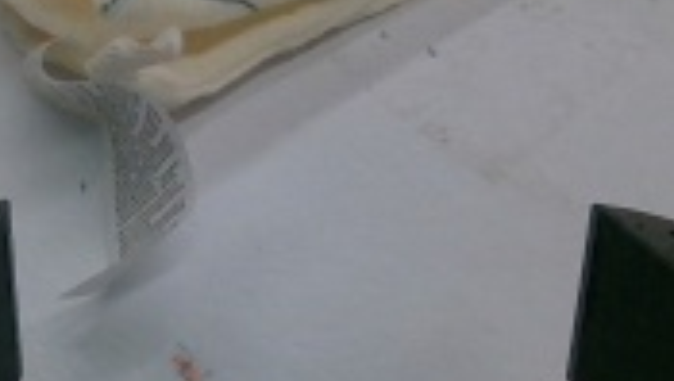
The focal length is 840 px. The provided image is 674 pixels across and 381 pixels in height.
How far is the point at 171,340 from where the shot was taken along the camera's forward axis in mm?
159

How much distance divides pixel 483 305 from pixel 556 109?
7.1 centimetres

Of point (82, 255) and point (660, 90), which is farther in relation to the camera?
point (660, 90)

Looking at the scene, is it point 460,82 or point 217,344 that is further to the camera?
point 460,82

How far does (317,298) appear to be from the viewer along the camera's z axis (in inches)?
6.80

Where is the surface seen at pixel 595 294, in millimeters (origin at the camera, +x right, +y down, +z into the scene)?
(29, 12, 102)

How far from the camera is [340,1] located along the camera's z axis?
229 millimetres

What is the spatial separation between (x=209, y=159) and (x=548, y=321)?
0.269 ft

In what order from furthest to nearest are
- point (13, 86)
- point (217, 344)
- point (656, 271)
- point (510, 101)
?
point (510, 101)
point (13, 86)
point (217, 344)
point (656, 271)

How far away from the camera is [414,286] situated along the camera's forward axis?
0.179m

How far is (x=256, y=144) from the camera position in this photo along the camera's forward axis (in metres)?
0.200

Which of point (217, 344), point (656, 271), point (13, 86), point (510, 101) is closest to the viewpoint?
point (656, 271)

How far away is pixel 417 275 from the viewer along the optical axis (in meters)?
0.181

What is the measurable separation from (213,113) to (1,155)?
52mm

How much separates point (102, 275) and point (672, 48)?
17.7cm

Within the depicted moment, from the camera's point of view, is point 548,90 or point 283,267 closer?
point 283,267

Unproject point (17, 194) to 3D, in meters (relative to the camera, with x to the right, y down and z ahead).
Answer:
(-0.071, 0.001, 0.177)

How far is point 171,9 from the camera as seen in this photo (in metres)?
0.183

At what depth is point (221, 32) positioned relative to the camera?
19.9cm

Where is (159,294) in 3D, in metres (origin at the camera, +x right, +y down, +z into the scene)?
(-0.036, 0.021, 0.166)

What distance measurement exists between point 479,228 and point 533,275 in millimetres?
16

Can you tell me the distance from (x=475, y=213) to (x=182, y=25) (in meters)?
0.079

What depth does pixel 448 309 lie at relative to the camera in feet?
0.579
